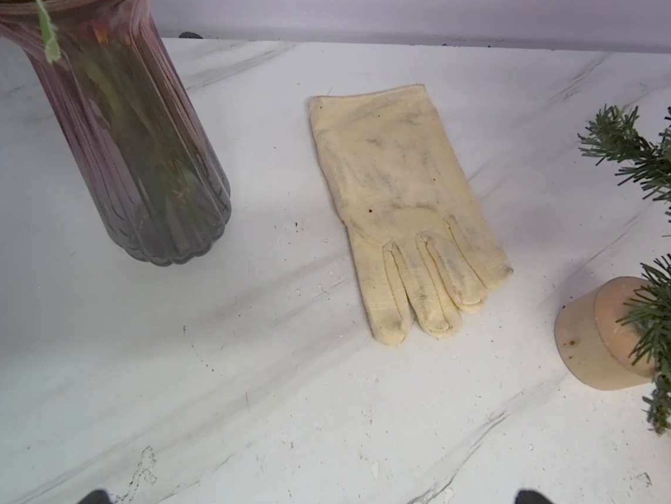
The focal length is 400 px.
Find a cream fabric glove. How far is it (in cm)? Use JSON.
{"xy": [429, 257], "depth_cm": 35.3}
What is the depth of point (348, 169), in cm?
37.7
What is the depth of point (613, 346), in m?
0.293
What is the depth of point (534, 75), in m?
0.460
